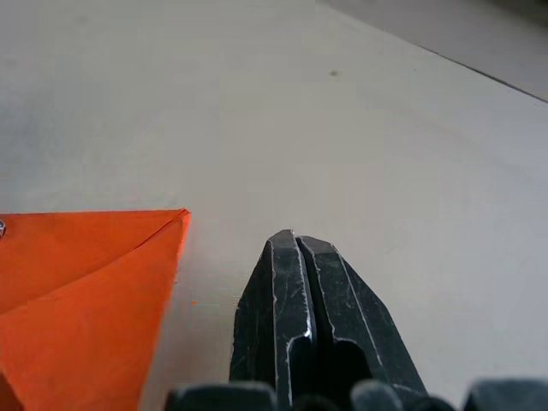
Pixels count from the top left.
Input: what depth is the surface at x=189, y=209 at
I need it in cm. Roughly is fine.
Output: Estimated at 13 centimetres.
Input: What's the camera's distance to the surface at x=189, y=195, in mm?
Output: 137 millimetres from the camera.
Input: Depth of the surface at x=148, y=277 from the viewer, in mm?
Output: Estimated at 110 millimetres.
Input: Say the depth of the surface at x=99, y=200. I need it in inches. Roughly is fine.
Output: 5 inches from the camera.
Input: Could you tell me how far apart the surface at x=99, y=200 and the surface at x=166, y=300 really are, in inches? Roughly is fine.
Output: 2 inches or so.
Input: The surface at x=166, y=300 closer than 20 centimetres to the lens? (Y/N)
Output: Y.
